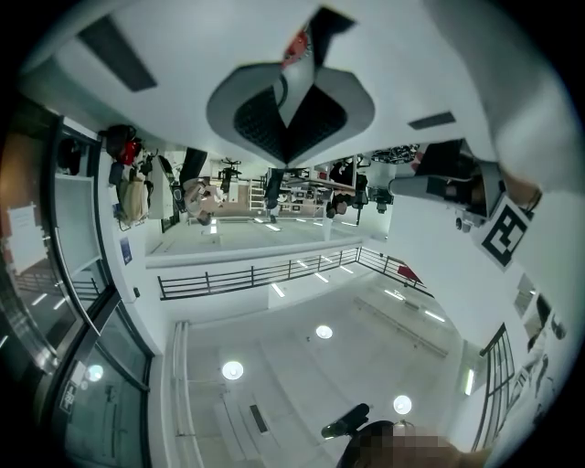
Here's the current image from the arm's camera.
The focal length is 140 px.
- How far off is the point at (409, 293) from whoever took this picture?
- 6.54 metres or so.
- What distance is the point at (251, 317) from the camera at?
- 4.26 metres.
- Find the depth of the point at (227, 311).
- Looks like 4.05 metres.
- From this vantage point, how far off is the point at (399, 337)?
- Looks like 4.22 metres.
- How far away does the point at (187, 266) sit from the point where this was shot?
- Roughly 2.89 metres from the viewpoint.
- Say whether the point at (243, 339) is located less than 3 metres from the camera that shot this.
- no
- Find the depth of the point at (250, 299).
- Around 4.38 metres.
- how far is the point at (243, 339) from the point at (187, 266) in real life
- roughly 3.37 metres
